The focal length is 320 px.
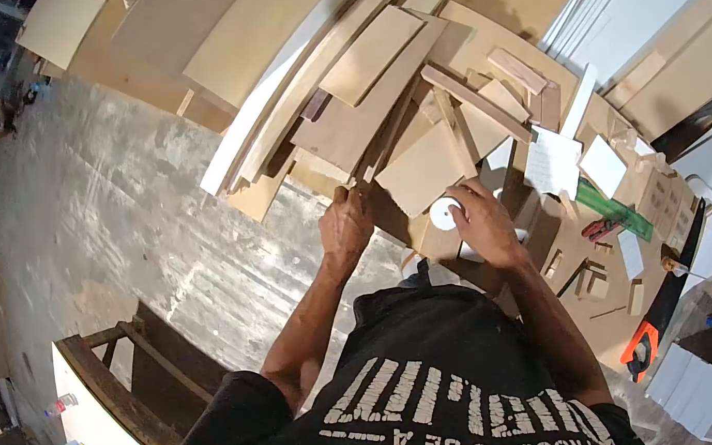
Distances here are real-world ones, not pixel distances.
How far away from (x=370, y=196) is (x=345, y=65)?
0.25m

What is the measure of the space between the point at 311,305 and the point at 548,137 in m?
0.54

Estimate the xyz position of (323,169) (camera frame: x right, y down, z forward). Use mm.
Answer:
(-59, -94, 565)

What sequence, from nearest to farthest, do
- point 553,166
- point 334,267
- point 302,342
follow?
point 302,342, point 334,267, point 553,166

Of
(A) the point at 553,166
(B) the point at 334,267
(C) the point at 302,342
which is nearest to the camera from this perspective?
(C) the point at 302,342

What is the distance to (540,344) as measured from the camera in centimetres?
32.1

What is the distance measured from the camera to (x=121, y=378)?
169.2cm

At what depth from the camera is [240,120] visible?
56.1cm

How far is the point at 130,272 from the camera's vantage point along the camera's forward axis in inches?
67.45

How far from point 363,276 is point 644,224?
118.5 centimetres

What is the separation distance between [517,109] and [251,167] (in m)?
0.52

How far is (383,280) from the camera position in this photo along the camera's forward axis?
1450mm

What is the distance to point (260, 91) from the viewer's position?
556 millimetres

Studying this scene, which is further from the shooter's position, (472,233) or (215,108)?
(215,108)

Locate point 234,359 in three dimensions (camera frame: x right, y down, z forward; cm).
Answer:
(-68.7, 73.7, 155.1)

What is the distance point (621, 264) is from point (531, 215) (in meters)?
0.28

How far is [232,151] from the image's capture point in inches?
22.09

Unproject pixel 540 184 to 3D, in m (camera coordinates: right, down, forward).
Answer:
(0.354, -0.078, 0.539)

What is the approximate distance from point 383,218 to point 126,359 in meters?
2.27

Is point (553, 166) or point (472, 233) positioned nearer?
point (472, 233)

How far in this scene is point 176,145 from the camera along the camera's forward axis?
1586 mm

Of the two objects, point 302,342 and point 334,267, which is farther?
point 334,267

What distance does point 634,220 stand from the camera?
1.707 feet
